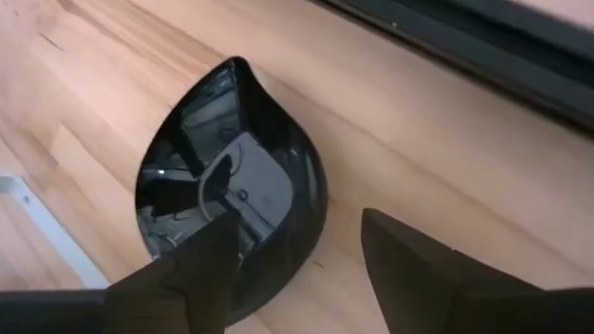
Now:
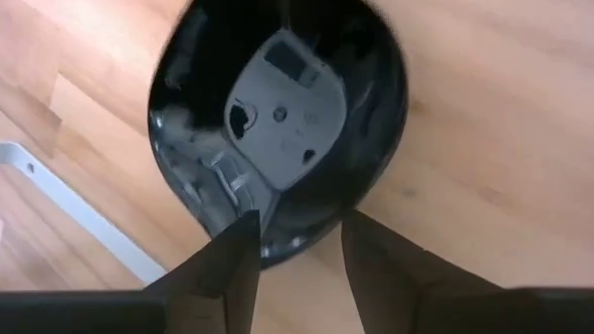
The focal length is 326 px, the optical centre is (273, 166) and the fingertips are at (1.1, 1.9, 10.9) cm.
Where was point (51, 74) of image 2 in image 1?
[55, 124]
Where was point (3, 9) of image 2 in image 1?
[23, 64]
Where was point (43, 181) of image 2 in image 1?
[35, 213]
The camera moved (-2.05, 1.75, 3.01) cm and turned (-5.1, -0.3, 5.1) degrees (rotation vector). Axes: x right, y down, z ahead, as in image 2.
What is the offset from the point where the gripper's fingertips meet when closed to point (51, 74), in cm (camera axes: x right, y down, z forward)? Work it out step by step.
Match in image 1: (55, 124)
Lens distortion: small
With the camera's turn undone = (55, 124) rotated by (5.1, 0.3, -5.1) degrees = (50, 114)
Disparity in y = 114 - 74 = 40 px
Pixels from centre = 114 - 166 = -52 px
Depth = (focal length * move down - pixels from centre * move ahead) / disparity = (326 * 1.75 - (-52) * 3.01) / 40 = (570.5 - (-156.52)) / 40 = 727.02 / 40 = 18.2 cm
Right of the camera = (x - centre x) * depth / focal length = (51 - 273) * 18.2 / 326 = -12.4 cm
Down from the camera = (y - centre y) * depth / focal length = (74 - 166) * 18.2 / 326 = -5.1 cm
From the fingertips = (right, down, depth) - fingertips = (-12.4, -5.1, 18.2) - (1.1, 1.9, 10.9) = (-13.5, -7.0, 7.3) cm
Would the fingertips close on that exact spot? no
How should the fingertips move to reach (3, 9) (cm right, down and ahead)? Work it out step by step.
Match in image 1: (23, 64)
Lens distortion: small
With the camera's turn undone = (23, 64) rotated by (5.1, 0.3, -5.1) degrees = (9, 55)
Disparity in y = 55 - 9 = 46 px
Pixels from centre = 55 - 166 = -111 px
Depth = (focal length * move down - pixels from centre * move ahead) / disparity = (326 * 1.75 - (-111) * 3.01) / 46 = (570.5 - (-334.11)) / 46 = 904.61 / 46 = 19.7 cm
Right of the camera ~ -16.5 cm
Down from the camera ~ -9.6 cm
From the fingertips = (right, down, depth) - fingertips = (-16.5, -9.6, 19.7) - (1.1, 1.9, 10.9) = (-17.6, -11.5, 8.8) cm
Would the fingertips close on that exact spot? no
